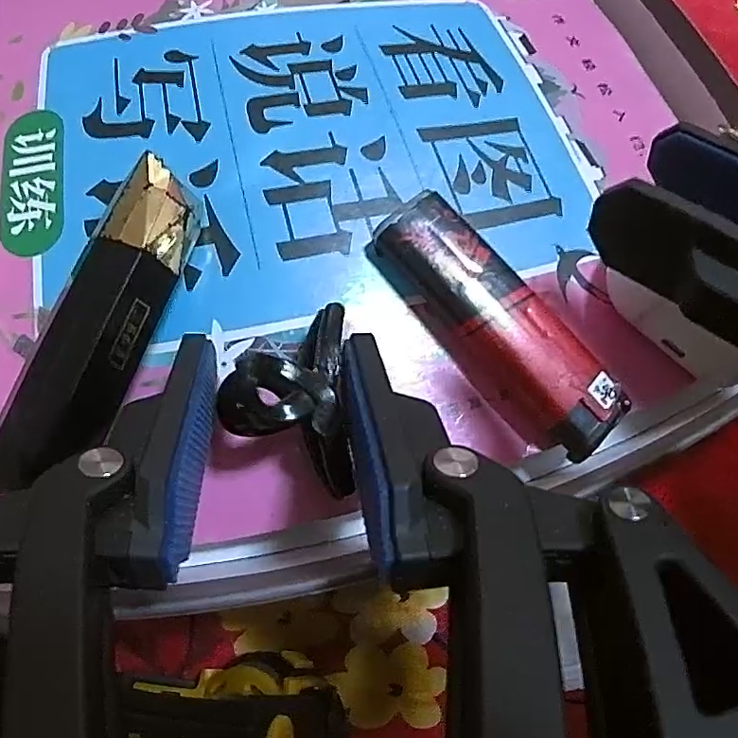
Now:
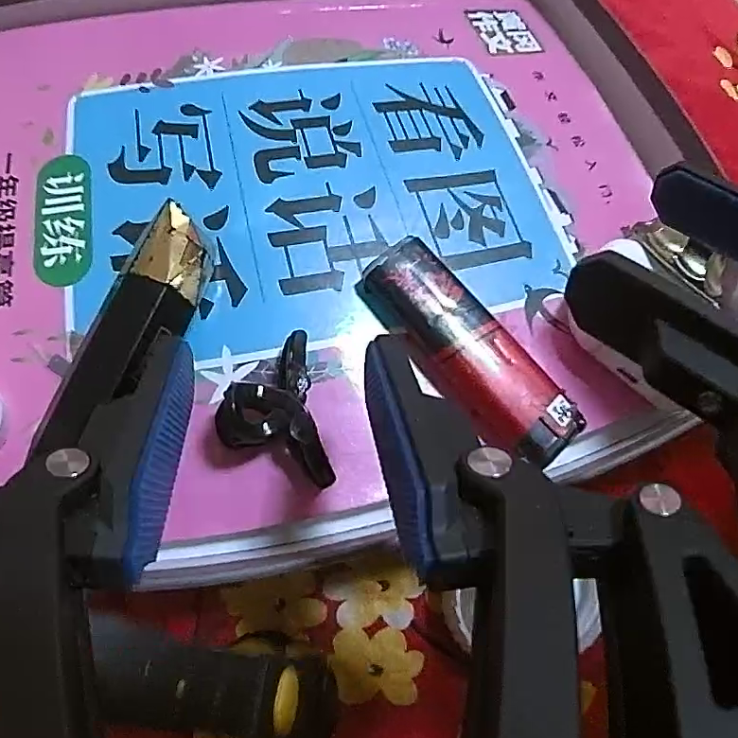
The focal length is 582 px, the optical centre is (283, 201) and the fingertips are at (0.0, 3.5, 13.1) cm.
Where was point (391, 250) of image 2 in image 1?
[405, 206]
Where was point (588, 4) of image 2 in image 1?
out of view
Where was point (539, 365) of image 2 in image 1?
[578, 338]
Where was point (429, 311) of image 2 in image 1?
[451, 277]
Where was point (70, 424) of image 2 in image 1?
[39, 413]
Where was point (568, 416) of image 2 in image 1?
[611, 397]
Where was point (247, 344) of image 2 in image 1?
[241, 318]
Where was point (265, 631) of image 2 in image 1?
[266, 653]
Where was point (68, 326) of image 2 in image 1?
[36, 301]
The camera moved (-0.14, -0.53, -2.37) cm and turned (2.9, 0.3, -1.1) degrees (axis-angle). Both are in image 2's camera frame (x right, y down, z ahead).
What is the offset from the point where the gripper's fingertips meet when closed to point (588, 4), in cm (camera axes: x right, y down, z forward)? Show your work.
In image 1: out of view, so can't triangulate
Depth by eye ≈ 23.6 cm
Right of the camera ≈ 14.4 cm
Down from the camera ≈ -9.3 cm
From the fingertips = (right, down, depth) - fingertips = (14.4, -9.3, 23.6) - (0.0, 3.5, 13.1) = (14.4, -12.8, 10.5) cm
Between the fingers? no
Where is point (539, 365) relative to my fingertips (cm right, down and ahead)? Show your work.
In image 1: (578, 338)
Lens distortion: too large to triangulate
Depth by eye ≈ 15.2 cm
Right of the camera ≈ 7.4 cm
Down from the camera ≈ 4.7 cm
From the fingertips = (right, down, depth) - fingertips = (7.4, 4.7, 15.2) - (0.0, 3.5, 13.1) = (7.4, 1.2, 2.1) cm
Between the fingers? no
